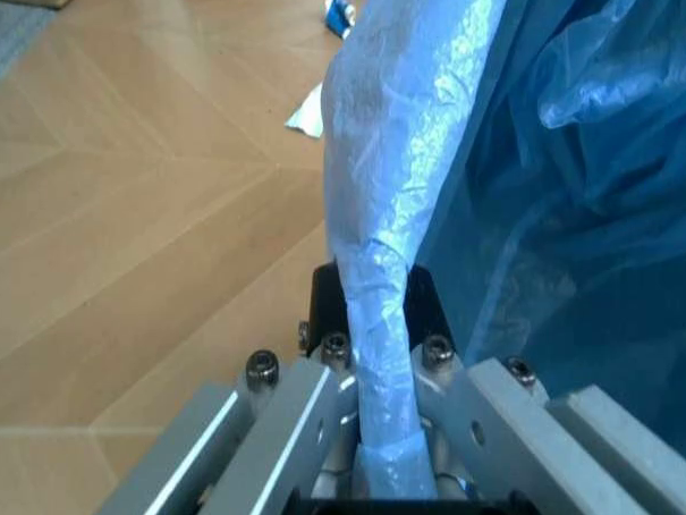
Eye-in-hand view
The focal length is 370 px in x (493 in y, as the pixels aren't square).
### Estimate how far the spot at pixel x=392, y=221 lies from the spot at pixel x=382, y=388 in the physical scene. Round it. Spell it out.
three centimetres

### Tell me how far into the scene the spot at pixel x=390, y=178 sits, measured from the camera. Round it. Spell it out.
ten centimetres

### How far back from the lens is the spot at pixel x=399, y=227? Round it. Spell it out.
ten centimetres

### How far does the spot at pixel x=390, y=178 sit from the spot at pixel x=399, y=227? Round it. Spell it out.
one centimetre

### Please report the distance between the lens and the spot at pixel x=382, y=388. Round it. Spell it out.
nine centimetres

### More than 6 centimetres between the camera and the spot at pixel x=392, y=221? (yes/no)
yes

